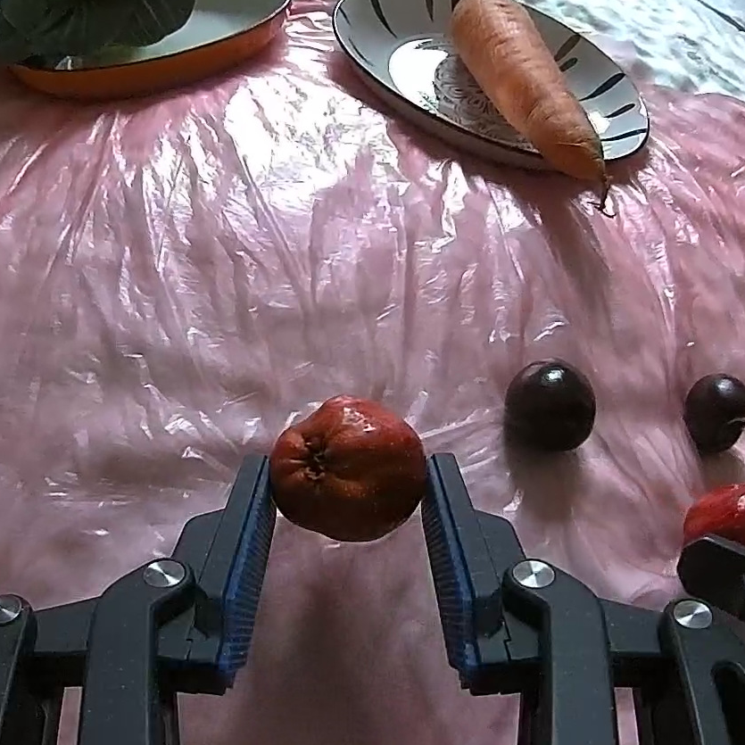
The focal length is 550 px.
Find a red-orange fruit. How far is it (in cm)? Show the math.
Location: (348, 483)
Edge pixels: (270, 469), (426, 469)
Apparent size = 426 - 270 = 156 px
Physical size: about 3.1 cm
Distance = focal length * physical size / apparent size = 550 * 3.1 / 156 = 10.9 cm
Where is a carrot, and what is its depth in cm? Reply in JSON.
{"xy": [523, 80], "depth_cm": 22.3}
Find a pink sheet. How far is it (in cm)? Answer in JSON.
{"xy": [161, 282], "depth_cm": 15.8}
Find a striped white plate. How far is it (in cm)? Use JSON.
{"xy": [395, 29], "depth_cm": 30.5}
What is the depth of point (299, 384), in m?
0.15
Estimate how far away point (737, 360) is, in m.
0.18
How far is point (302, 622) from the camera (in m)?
0.12
